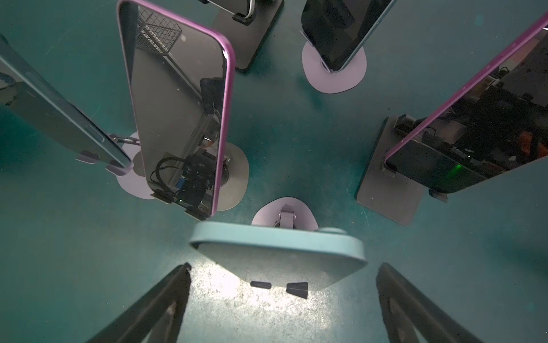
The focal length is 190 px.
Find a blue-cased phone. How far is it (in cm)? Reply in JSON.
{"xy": [278, 246], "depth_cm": 6.8}
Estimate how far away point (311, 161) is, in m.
0.247
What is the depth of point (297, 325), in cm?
23.0
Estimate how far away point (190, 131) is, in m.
0.134
